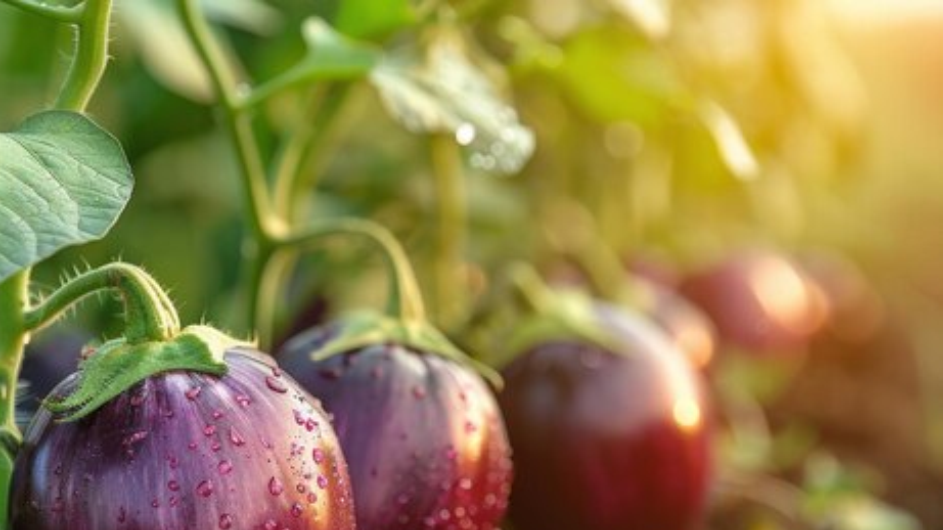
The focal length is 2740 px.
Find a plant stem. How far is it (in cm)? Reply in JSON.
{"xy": [3, 383], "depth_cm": 80.4}
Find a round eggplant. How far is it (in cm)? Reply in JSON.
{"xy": [412, 475], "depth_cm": 87.6}
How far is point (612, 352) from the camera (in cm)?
108.5
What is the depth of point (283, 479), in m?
0.763
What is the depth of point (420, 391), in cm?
88.9
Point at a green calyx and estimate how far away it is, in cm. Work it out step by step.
Position in the image: (142, 365)
Opposite edges: (48, 402), (248, 342)
Size in the image = √((248 − 48)² + (402 − 342)²) = 209 px
Physical size ≈ 5.9 cm
Depth = focal length × physical size / size in the image = 2740 × 5.9 / 209 = 77.3 cm
